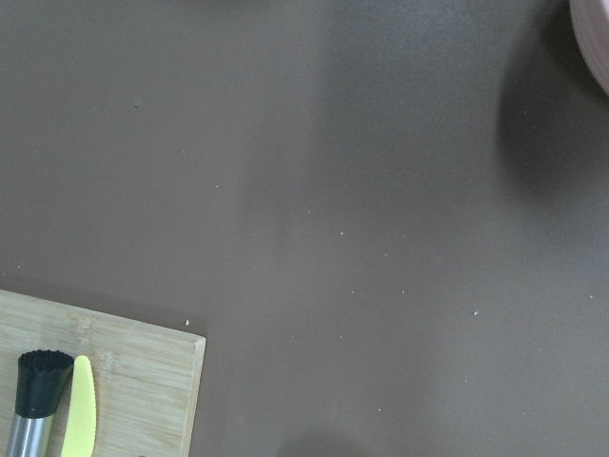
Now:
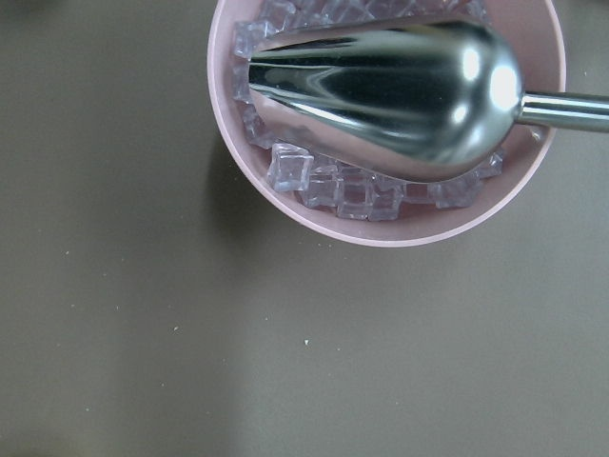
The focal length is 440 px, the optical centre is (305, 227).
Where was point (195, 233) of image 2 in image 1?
[488, 198]
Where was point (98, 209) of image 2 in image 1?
[371, 181]
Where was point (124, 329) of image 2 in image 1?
[412, 316]
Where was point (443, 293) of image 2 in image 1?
out of view
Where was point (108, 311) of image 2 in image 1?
[393, 296]
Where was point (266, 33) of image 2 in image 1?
out of view
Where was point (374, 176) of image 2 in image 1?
out of view
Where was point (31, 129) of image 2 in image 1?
[290, 100]
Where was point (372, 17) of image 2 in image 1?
out of view
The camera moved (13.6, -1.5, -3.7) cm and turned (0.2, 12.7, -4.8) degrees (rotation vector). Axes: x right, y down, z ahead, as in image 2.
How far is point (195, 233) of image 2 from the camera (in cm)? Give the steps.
In image 1: (488, 198)
Lens distortion: small
With the camera's turn undone = (488, 198) rotated by (-0.2, -12.7, 4.8) degrees = (383, 212)
Parallax in x = 383 - 195 = 188 px
Pixels from centre = 383 - 305 = 78 px
Depth = (focal length × move right - pixels from centre × move ahead) / parallax = (440 × 13.6 - 78 × (-3.7)) / 188 = (5984 - (-288.6)) / 188 = 6272.6 / 188 = 33.4 cm
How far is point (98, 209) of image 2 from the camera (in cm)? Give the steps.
In image 1: (371, 181)
Lens distortion: small
With the camera's turn undone = (371, 181) rotated by (-0.2, -12.7, 4.8) degrees = (277, 185)
Parallax in x = 277 - 98 = 179 px
Pixels from centre = 277 - 305 = -28 px
Depth = (focal length × move right - pixels from centre × move ahead) / parallax = (440 × 13.6 - (-28) × (-3.7)) / 179 = (5984 - 103.6) / 179 = 5880.4 / 179 = 32.9 cm
